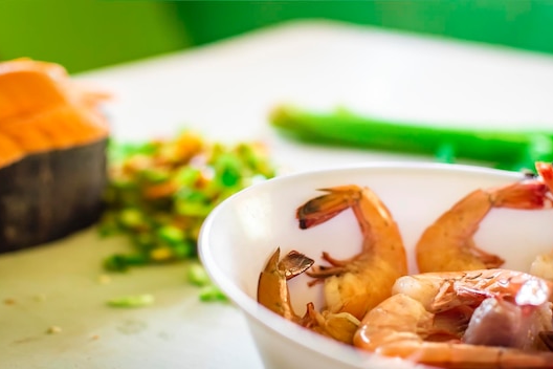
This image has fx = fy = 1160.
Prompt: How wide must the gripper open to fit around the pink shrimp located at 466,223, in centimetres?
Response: About 2.9 centimetres, judging by the image.

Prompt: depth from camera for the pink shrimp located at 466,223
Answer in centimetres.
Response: Estimated at 43.6 centimetres.

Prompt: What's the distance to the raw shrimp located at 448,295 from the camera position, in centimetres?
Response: About 39.1 centimetres.

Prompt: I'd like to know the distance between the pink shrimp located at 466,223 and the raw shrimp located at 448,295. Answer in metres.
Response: Best guess: 0.052 metres.

